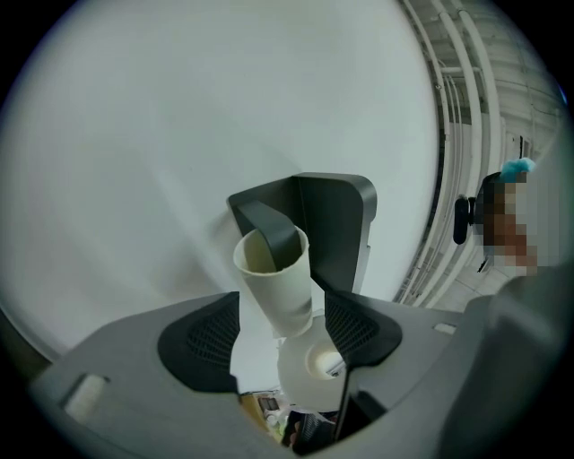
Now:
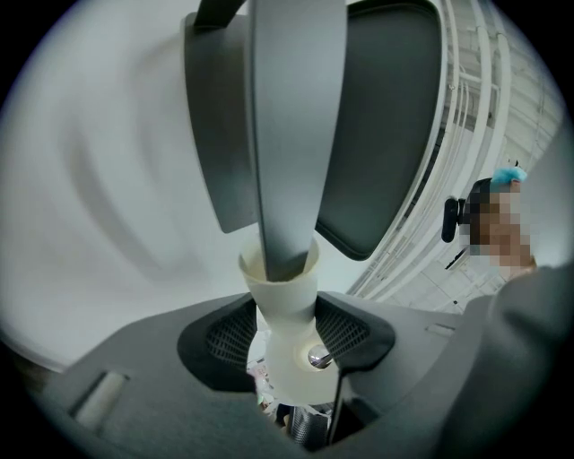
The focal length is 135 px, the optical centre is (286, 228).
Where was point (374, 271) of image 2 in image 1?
[408, 288]
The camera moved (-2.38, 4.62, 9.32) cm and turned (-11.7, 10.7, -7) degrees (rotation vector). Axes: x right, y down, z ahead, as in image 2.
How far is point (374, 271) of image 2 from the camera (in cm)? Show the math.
Same point in image 1: (408, 288)
Lens distortion: too large to triangulate
Estimated depth ≈ 180.4 cm
